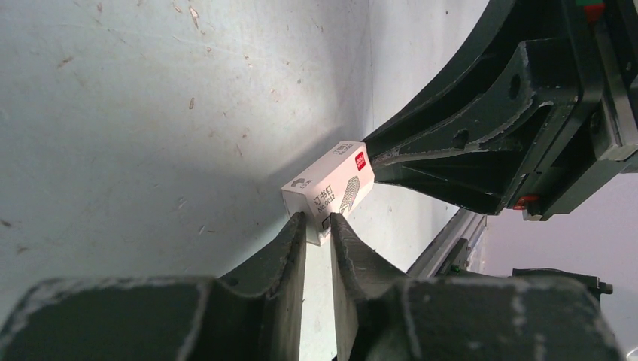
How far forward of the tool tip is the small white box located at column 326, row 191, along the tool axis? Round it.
0.01 meters
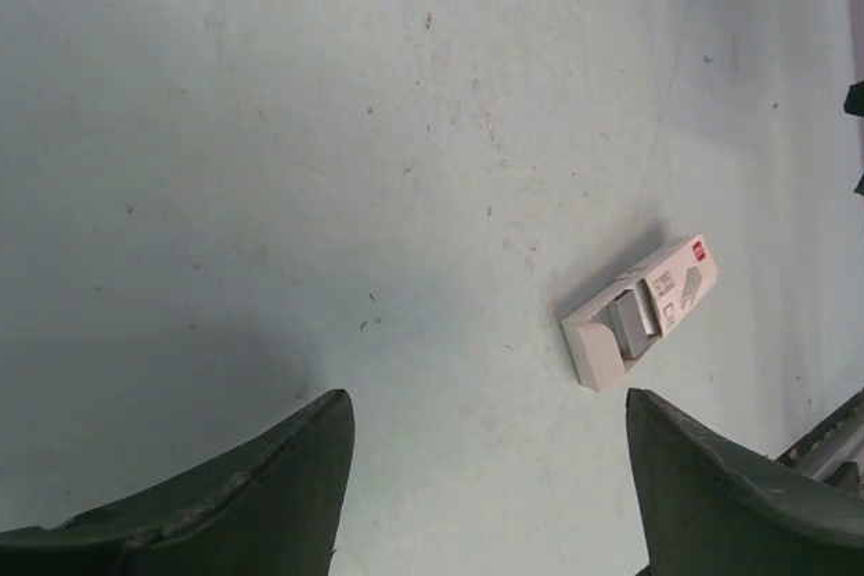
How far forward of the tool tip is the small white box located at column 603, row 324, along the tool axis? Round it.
0.07 meters
